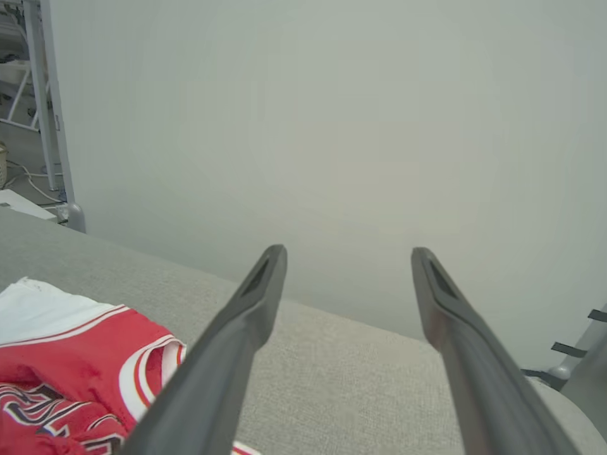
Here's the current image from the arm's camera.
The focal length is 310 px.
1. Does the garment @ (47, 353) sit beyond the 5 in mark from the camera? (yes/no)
yes
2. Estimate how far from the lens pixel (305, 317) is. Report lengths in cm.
42.6 cm
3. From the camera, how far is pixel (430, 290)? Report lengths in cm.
8.5 cm
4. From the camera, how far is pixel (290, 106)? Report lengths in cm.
54.8 cm
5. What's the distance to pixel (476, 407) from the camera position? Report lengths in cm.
5.7 cm
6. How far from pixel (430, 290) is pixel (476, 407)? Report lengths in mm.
33 mm
